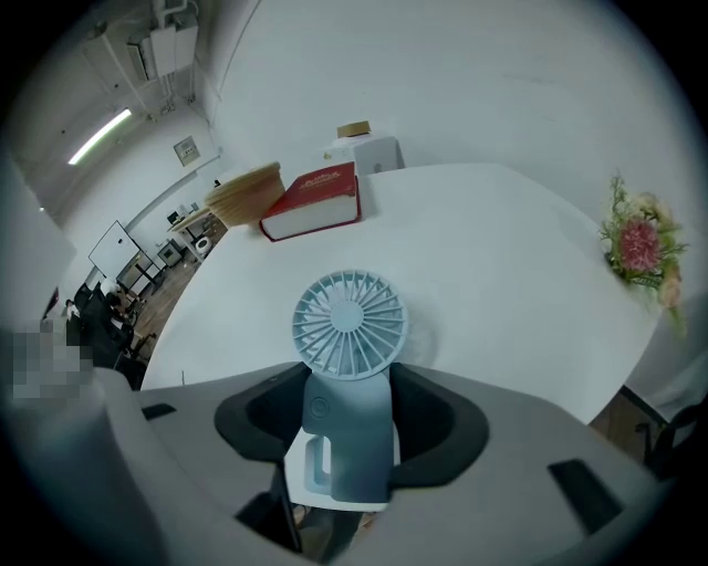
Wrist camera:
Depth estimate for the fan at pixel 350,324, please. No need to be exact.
Close to 0.10 metres.

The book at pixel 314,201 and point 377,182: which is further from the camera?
My answer is point 377,182.

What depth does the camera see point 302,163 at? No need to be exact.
Point 302,163 sits about 1.23 metres away.

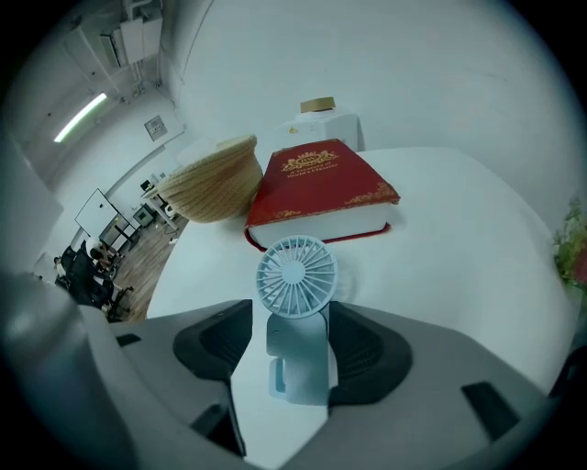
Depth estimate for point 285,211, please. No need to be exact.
Close to 0.17 metres.

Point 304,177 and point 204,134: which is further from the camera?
My answer is point 204,134.

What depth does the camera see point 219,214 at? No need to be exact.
Point 219,214 sits about 0.20 metres away.

